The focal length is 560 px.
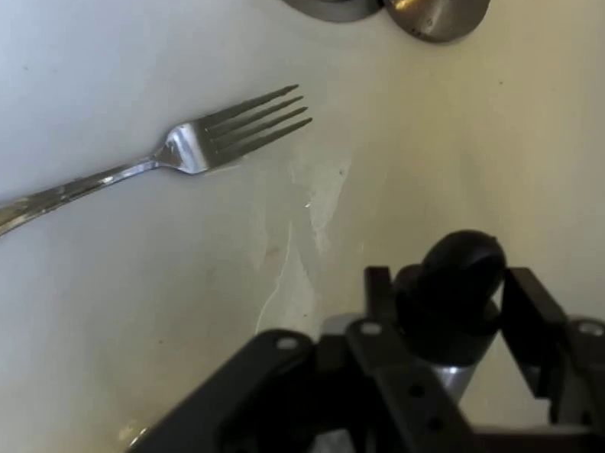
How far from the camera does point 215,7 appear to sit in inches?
12.25

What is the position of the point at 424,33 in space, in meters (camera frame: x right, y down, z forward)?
(0.076, -0.120, 0.350)

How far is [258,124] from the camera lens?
307mm

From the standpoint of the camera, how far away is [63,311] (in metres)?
0.273

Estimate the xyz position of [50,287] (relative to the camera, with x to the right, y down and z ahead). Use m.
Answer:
(-0.118, 0.029, 0.272)

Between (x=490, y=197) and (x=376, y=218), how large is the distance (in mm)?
87

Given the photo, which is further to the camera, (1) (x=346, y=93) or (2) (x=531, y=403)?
(2) (x=531, y=403)

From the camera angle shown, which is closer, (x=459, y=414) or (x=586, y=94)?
(x=459, y=414)

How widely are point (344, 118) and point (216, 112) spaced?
0.075 metres

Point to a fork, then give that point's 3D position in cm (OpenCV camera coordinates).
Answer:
[81,192], at (-10.5, -1.6, 27.8)

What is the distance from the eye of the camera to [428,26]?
1.148 feet

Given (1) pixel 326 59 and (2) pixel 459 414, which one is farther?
(1) pixel 326 59

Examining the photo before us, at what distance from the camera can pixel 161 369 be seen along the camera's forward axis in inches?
11.33

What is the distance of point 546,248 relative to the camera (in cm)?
38.1

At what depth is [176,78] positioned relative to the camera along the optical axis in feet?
0.984

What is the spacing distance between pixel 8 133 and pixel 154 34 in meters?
0.086

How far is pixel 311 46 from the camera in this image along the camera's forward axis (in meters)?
0.329

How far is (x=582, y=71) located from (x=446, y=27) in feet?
0.407
